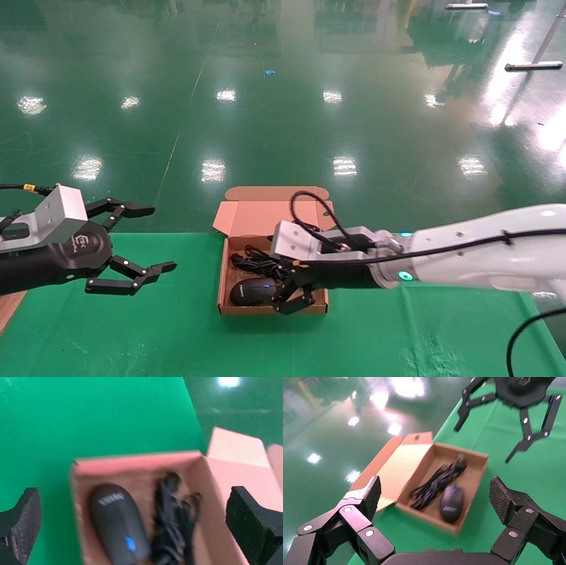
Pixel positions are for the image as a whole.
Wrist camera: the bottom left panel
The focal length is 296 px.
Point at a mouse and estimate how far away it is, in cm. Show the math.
Position in the image: (119, 527)
Endpoints: (97, 535), (140, 516)
Size in the image = sqrt((140 - 97)^2 + (535 - 516)^2) = 47 px
Real size: about 5.3 cm
Distance = focal length * real size / size in the image = 296 * 5.3 / 47 = 33.4 cm
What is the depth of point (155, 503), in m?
0.367
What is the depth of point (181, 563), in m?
0.347
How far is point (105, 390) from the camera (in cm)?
44.3
